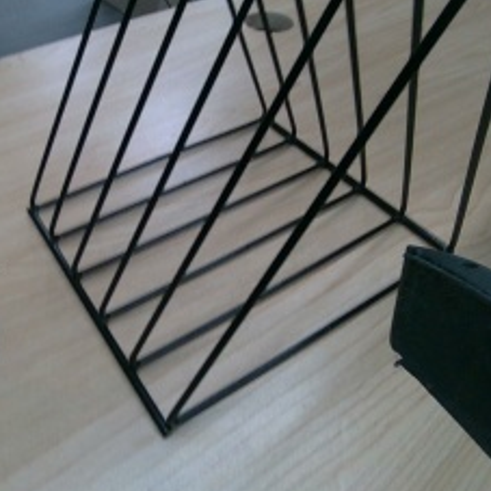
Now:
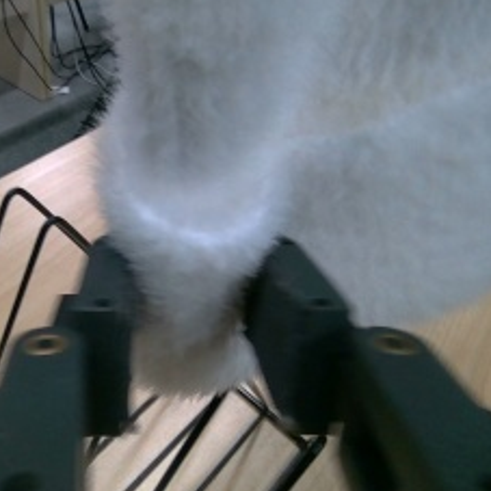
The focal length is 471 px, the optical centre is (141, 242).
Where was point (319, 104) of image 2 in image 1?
out of view
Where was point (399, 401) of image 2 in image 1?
on the gripper
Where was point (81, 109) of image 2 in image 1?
hidden
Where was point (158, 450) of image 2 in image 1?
[270, 230]
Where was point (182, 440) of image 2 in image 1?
[298, 226]
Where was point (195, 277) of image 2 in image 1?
out of view
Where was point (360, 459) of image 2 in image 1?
on the gripper
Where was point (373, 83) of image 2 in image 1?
out of view
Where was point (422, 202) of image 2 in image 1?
out of view
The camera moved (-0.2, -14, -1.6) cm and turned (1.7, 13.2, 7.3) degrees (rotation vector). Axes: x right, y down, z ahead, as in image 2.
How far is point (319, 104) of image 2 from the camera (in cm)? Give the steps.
Same point in image 1: out of view, so can't triangulate
Depth by eye ≈ 10.1 cm
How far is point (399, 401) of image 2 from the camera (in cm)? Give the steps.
Same point in image 1: it moves with the camera, so can't triangulate
Depth by eye ≈ 5.6 cm
